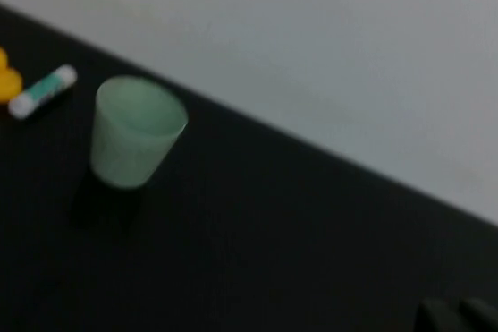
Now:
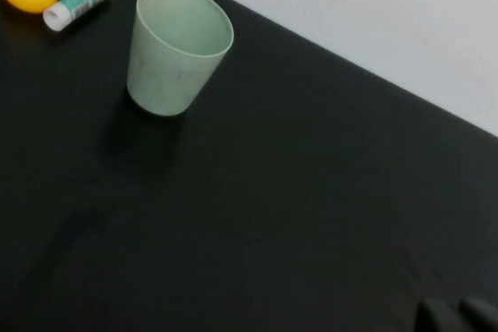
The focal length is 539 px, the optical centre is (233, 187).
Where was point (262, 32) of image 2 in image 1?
[214, 114]
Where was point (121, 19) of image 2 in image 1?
[82, 106]
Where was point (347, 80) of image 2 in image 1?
[295, 155]
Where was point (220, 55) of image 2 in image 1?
[175, 135]
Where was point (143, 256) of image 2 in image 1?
[106, 328]
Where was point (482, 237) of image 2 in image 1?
[429, 296]
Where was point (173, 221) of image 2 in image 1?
[135, 292]
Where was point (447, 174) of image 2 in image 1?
[392, 237]
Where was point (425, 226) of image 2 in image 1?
[375, 287]
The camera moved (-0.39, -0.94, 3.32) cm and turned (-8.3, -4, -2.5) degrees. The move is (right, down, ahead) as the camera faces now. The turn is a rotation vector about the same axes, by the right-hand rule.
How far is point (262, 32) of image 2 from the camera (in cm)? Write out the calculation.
In image 1: (214, 114)
Lens distortion: small
Corrected for the turn = (214, 114) rotated by (8.3, 4, 2.5) degrees = (257, 32)
Shift in x = 257 - 262 = -5 px, too small to triangulate
Depth ≈ 68.4 cm
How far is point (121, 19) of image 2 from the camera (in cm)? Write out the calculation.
In image 1: (82, 106)
Lens distortion: small
Corrected for the turn = (82, 106) rotated by (8.3, 4, 2.5) degrees = (123, 20)
Shift in x = 123 - 121 = 2 px, too small to triangulate
Depth ≈ 59.3 cm
